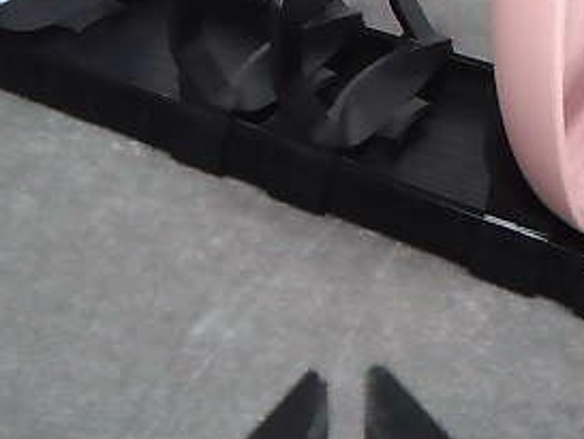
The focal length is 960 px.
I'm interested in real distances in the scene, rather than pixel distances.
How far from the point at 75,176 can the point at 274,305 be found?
10.1 centimetres

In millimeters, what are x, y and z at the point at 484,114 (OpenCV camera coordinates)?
(80, -44, 398)

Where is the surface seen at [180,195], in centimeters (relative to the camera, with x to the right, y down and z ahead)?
(-4.1, -0.9, 35.7)

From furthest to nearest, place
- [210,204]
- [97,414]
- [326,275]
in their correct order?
[210,204], [326,275], [97,414]

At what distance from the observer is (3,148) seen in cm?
37.8

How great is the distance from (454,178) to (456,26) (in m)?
0.150

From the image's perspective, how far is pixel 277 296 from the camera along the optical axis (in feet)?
1.034

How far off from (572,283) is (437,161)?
0.083 meters

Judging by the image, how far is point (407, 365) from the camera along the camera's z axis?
293 millimetres

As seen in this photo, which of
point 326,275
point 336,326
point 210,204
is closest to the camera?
point 336,326

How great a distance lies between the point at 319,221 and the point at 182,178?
5.7 cm

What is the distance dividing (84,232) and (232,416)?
9.9 cm

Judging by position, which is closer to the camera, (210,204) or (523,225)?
(523,225)

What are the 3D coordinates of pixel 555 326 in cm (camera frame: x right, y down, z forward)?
(8.4, 3.4, 30.8)

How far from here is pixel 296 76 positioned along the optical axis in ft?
1.147

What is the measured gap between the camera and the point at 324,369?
0.951 ft

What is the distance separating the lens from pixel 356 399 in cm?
28.1

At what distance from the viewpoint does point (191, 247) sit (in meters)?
0.334

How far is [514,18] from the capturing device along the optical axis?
9.66 inches

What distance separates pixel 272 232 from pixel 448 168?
7.5cm

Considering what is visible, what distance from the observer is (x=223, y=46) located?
0.424 m

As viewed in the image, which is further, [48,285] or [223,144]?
[223,144]
